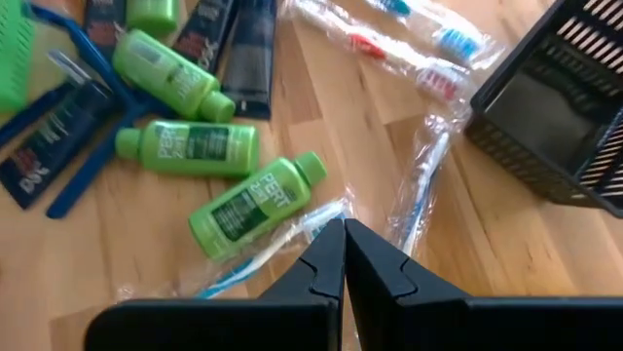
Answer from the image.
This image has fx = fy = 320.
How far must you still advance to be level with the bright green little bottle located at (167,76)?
It's 0.15 metres.
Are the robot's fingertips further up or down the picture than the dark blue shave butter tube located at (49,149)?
In the picture, the robot's fingertips appear further down.
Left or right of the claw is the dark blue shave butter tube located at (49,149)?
Left, that's it.
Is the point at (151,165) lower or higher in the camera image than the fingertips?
The point at (151,165) is higher in the camera image.
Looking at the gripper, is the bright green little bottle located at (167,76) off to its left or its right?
For the bright green little bottle located at (167,76), it's left.
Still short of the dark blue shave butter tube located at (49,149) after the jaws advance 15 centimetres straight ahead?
No.
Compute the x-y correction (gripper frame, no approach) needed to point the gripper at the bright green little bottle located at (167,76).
To center the bright green little bottle located at (167,76) on the tool axis, the gripper moves 0.12 metres to the left and 0.04 metres up.
